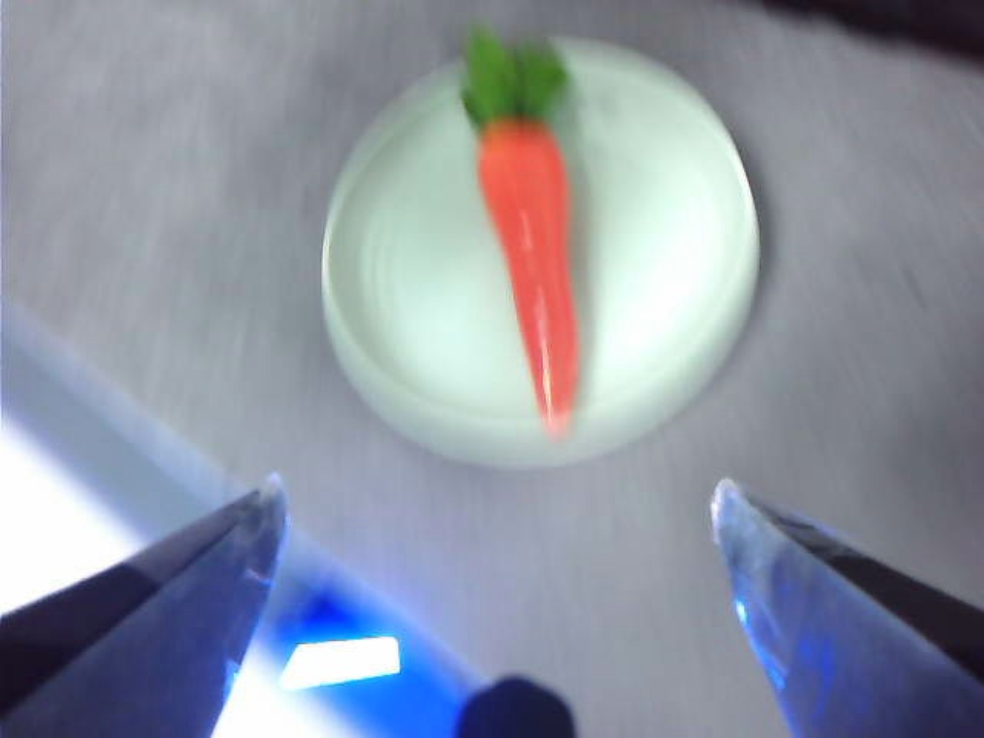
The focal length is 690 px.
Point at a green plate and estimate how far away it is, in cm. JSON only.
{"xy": [664, 234], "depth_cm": 32.2}
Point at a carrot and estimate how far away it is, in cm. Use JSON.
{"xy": [514, 85], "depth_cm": 32.0}
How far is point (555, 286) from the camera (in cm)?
31.3
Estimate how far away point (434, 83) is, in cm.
37.6
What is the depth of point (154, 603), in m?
0.068
